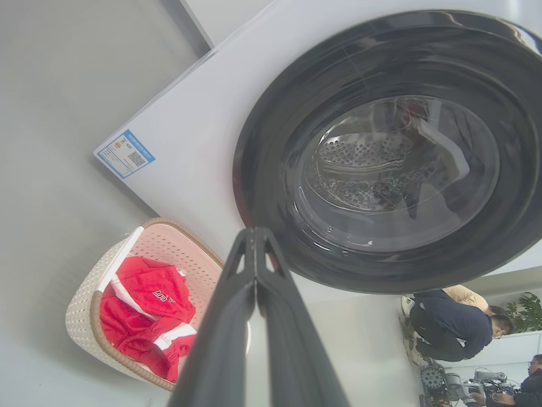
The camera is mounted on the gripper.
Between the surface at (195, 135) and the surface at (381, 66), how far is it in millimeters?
286 millimetres.
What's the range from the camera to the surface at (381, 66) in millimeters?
321 millimetres.
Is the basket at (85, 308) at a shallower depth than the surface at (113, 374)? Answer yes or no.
Yes.
